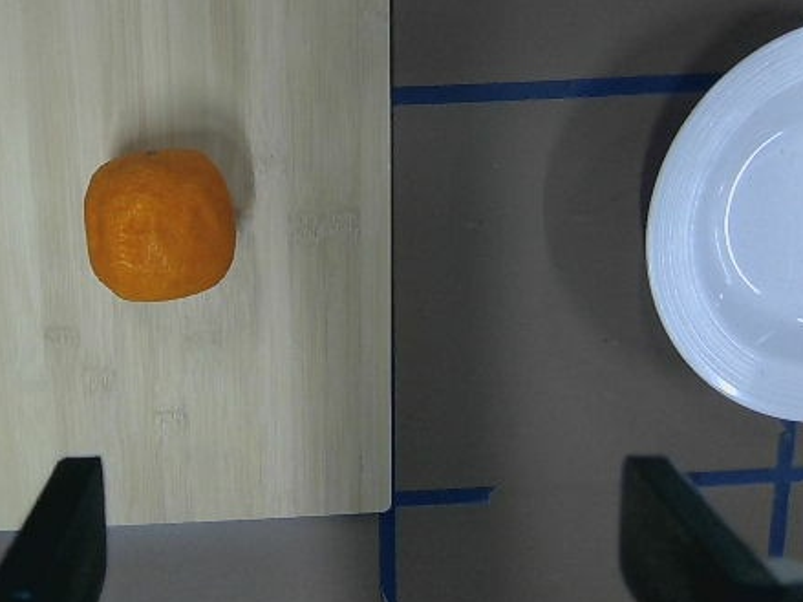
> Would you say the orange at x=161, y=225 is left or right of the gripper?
Left, I think.
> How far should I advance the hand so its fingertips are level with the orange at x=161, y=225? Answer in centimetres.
Still 22 centimetres.
